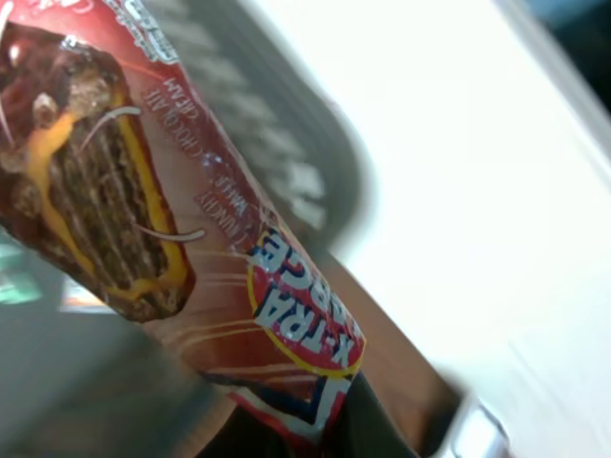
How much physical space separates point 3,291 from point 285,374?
14.11 inches

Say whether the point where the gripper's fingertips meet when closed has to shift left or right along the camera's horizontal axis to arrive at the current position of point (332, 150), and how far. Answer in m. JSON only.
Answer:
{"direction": "right", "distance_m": 0.021}

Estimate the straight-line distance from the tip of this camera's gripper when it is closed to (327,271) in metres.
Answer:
0.525

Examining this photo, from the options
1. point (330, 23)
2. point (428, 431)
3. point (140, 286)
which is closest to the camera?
point (140, 286)

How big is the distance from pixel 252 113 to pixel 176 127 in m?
0.282

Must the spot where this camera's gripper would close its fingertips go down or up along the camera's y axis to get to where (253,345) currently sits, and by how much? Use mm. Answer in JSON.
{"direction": "up", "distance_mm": 17}

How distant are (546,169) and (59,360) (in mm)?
502

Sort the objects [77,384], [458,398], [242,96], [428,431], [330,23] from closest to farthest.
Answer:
[242,96] → [77,384] → [330,23] → [428,431] → [458,398]

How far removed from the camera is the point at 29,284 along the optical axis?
1.148 ft

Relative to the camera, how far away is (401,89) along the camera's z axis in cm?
46.7

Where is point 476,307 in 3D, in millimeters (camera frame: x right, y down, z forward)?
(235, 108, 566)

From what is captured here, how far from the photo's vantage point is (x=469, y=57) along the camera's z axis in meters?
0.417

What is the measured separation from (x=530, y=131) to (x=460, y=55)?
0.107 m

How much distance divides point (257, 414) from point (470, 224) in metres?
0.493

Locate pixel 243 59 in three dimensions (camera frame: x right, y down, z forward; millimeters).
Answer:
(-46, -125, 305)

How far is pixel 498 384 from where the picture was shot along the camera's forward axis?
2.039 feet

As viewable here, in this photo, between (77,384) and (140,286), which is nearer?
(140,286)

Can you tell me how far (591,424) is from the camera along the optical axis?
1.878 ft

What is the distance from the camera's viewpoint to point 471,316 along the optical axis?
22.79 inches

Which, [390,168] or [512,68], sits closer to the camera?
[512,68]

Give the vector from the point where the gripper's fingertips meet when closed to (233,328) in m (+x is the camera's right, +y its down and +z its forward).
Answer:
(-0.009, -0.020, -0.037)

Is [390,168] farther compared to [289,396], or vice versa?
[390,168]

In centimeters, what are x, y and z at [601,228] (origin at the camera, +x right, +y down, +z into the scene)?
(31.5, -0.1, 43.5)

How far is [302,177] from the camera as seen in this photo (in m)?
0.331

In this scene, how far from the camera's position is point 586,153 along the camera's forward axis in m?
0.408

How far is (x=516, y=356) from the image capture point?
0.576 m

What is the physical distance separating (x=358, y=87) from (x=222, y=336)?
1.564 ft
